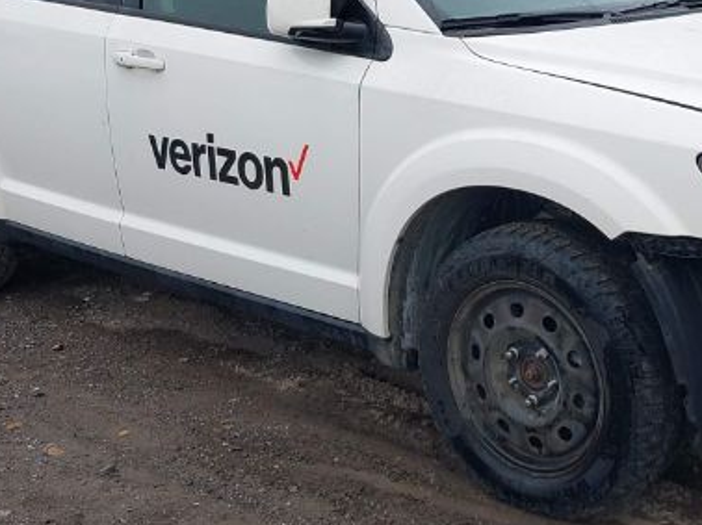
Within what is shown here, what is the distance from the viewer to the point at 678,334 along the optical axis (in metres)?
3.01

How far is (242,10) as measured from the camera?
4032 millimetres

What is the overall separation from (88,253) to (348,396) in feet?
3.79

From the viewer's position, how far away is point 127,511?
3816 millimetres

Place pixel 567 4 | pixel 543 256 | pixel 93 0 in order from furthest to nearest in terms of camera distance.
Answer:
pixel 93 0 → pixel 567 4 → pixel 543 256

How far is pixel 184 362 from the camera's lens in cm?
492

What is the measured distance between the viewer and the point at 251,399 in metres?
4.51

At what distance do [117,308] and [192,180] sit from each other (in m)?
1.51

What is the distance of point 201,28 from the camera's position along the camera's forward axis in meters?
4.14

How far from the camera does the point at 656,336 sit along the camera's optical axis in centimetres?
311

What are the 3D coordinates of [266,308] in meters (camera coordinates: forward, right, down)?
(4.14, -0.27, 0.15)

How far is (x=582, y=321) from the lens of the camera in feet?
10.5

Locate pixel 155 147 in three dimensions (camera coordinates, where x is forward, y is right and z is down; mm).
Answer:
(4335, -664, -396)

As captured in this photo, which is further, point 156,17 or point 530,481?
point 156,17

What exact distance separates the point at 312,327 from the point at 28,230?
5.37 ft

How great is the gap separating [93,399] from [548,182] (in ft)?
7.05

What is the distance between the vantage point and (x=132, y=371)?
16.0 feet

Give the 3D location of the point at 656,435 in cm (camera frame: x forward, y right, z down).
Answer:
(315, 77, 44)

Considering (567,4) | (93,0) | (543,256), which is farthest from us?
(93,0)

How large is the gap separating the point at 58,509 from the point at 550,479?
1457mm

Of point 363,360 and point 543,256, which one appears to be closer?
point 543,256

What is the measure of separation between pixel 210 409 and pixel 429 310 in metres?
1.20

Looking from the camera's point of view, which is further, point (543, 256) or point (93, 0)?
point (93, 0)
